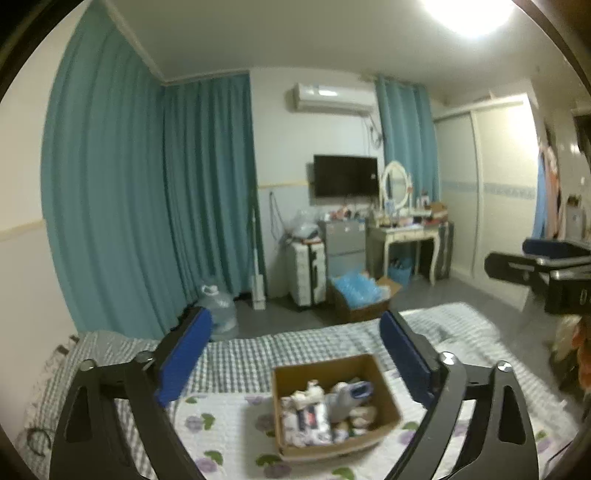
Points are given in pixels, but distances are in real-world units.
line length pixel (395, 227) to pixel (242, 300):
1.75 m
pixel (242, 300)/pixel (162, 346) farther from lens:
pixel (242, 300)
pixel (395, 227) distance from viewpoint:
2.09 m
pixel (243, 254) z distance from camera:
2.29 m
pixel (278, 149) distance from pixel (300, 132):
0.29 m
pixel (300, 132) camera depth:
2.09 m
